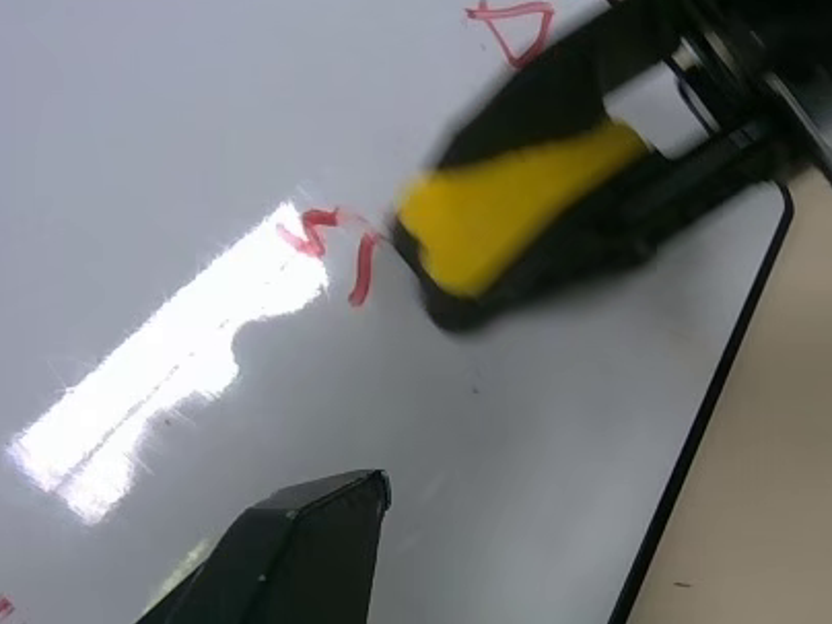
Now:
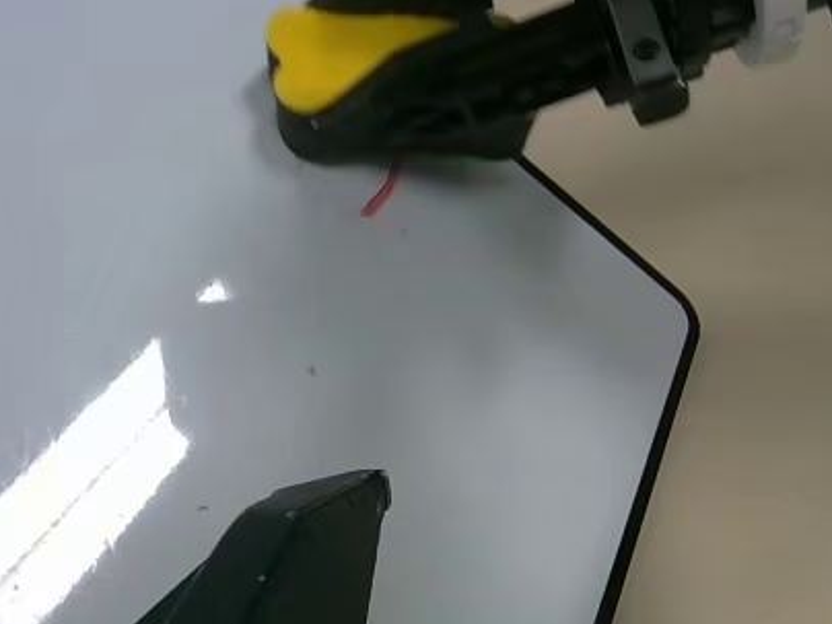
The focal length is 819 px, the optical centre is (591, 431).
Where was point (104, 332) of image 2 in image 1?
[318, 125]
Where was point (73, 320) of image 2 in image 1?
[296, 111]
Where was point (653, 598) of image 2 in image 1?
[736, 417]
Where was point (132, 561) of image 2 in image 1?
[339, 302]
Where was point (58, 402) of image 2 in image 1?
[286, 173]
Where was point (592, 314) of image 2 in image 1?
hidden
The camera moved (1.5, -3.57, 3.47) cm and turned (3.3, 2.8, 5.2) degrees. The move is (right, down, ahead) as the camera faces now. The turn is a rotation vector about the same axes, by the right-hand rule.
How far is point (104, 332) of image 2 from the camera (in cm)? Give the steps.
In image 1: (318, 125)
Lens distortion: small
Corrected for the turn = (318, 125) rotated by (-3.3, -2.8, -5.2) degrees = (254, 200)
Disparity in x = 254 - 104 = 150 px
Pixels from centre = 254 - 591 = -337 px
Depth = (focal length × move right - pixels from centre × move ahead) / disparity = (819 × 1.5 - (-337) × 3.47) / 150 = (1228.5 - (-1169.39)) / 150 = 2397.89 / 150 = 16.0 cm
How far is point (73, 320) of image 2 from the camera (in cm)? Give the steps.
In image 1: (296, 111)
Lens distortion: small
Corrected for the turn = (296, 111) rotated by (-3.3, -2.8, -5.2) degrees = (230, 188)
Disparity in x = 230 - 73 = 157 px
Pixels from centre = 230 - 591 = -361 px
Depth = (focal length × move right - pixels from centre × move ahead) / disparity = (819 × 1.5 - (-361) × 3.47) / 157 = (1228.5 - (-1252.67)) / 157 = 2481.17 / 157 = 15.8 cm
